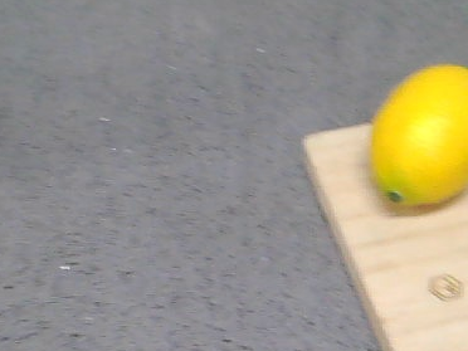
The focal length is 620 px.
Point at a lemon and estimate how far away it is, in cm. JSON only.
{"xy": [437, 125], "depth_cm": 32.0}
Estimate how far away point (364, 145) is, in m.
0.392
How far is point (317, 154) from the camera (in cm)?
38.8
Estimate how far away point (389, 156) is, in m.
0.331
